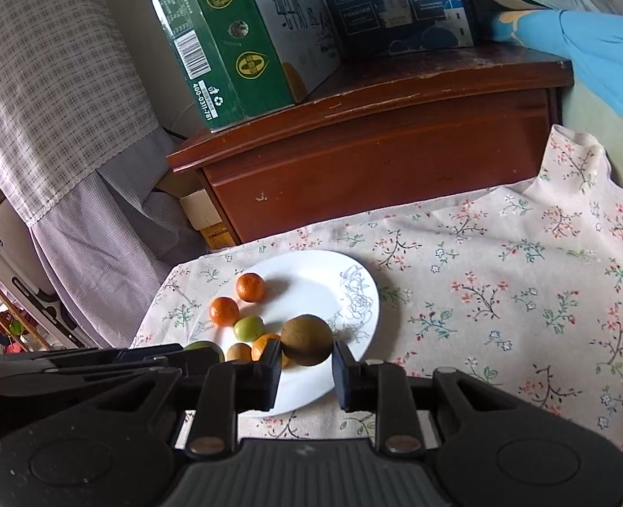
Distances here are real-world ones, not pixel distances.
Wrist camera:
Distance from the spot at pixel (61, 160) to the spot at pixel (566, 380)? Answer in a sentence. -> The estimated distance from the spot at pixel (61, 160) to the spot at pixel (566, 380) is 75cm.
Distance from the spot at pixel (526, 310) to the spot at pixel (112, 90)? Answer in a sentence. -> The estimated distance from the spot at pixel (526, 310) to the spot at pixel (112, 90) is 73cm.
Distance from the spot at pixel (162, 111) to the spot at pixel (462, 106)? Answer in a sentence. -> The estimated distance from the spot at pixel (162, 111) to the spot at pixel (462, 106) is 73cm.
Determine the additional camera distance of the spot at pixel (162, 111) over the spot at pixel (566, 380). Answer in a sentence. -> The difference in camera distance, the spot at pixel (162, 111) minus the spot at pixel (566, 380), is 56cm.
